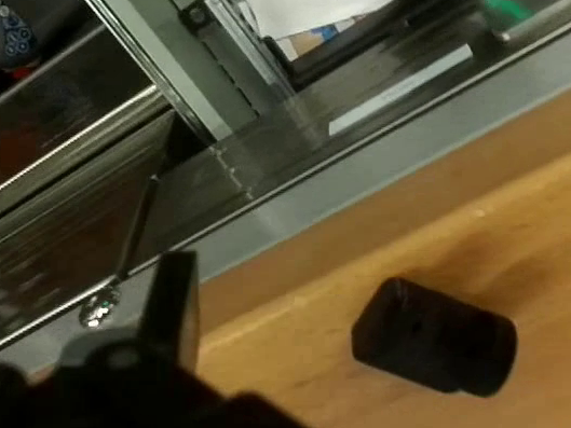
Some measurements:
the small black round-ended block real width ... 1 inch
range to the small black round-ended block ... 9 inches
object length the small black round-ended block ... 2 inches
